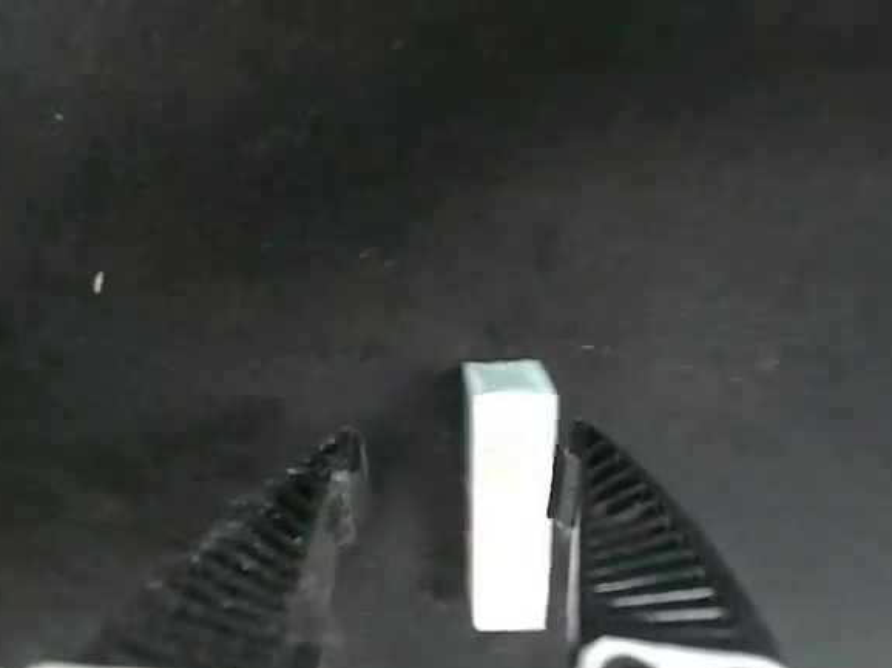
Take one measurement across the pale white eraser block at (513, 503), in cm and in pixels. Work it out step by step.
Actual size ~ 6.4 cm
Endpoints: (509, 362), (517, 632)
Apparent size = sqrt((517 - 509)**2 + (632 - 362)**2) = 270 px
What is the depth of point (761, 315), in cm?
15.3
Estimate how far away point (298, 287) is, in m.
0.142
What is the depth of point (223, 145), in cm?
13.2
